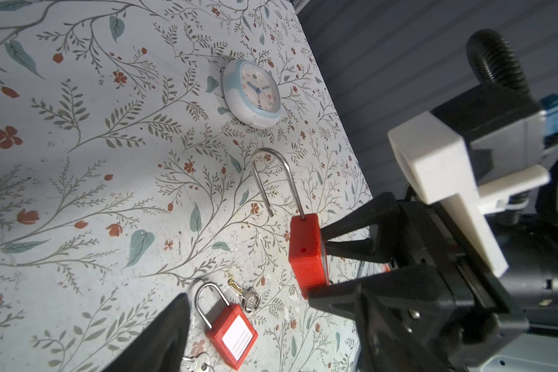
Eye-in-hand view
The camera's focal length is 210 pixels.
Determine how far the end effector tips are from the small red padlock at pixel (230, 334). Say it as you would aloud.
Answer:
Seventeen centimetres.
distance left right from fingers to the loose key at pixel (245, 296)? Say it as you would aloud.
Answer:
Left: three centimetres.
